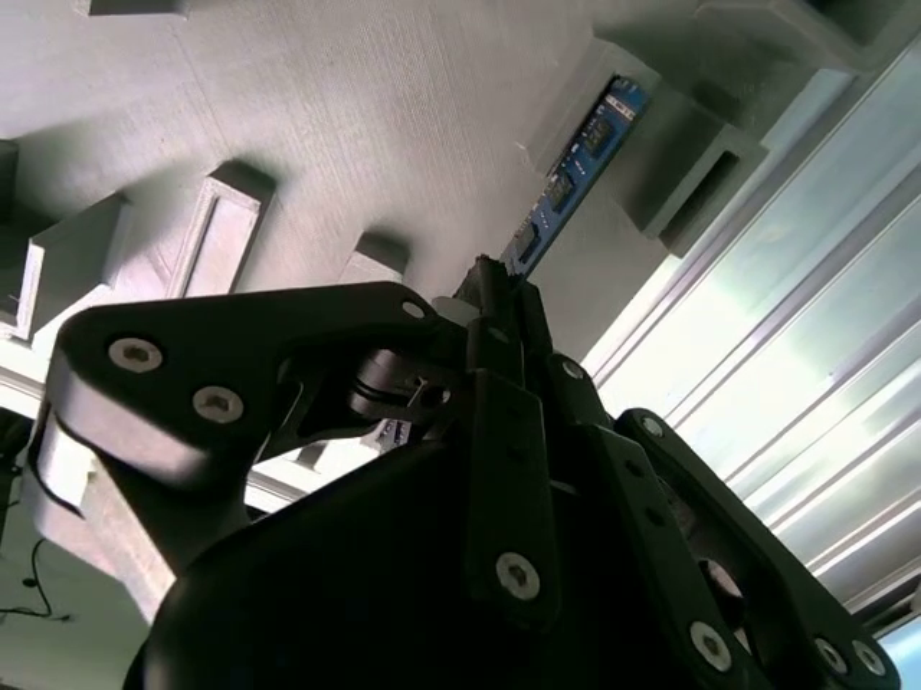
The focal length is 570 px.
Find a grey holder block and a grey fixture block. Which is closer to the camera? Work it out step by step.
Grey holder block: at (836, 35), depth ≈ 11.8 cm
Grey fixture block: at (235, 197), depth ≈ 16.6 cm
Depths: 11.8 < 16.6
Closer: grey holder block
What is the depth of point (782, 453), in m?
0.236
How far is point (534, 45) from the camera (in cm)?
15.4
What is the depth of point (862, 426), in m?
0.227
